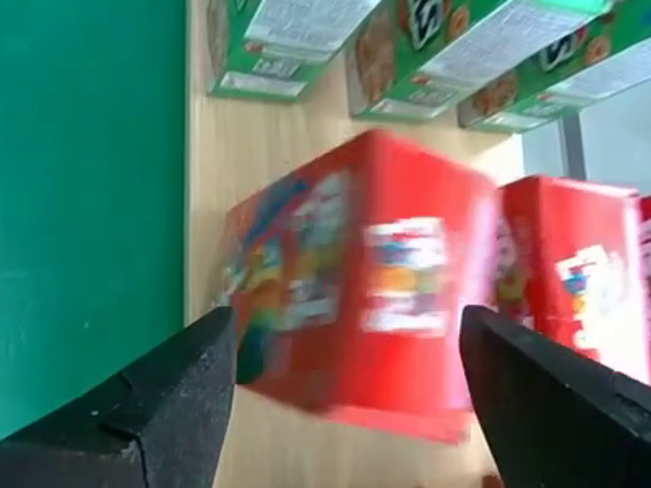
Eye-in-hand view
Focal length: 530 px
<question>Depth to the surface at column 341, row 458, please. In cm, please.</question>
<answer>24.2 cm</answer>
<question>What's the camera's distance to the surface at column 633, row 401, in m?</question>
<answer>0.068 m</answer>
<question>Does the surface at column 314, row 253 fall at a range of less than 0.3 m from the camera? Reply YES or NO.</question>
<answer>YES</answer>
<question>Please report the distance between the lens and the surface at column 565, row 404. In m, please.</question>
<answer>0.072 m</answer>
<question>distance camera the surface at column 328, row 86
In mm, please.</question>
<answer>265 mm</answer>
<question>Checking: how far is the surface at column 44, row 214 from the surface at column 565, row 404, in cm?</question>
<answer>23.7 cm</answer>
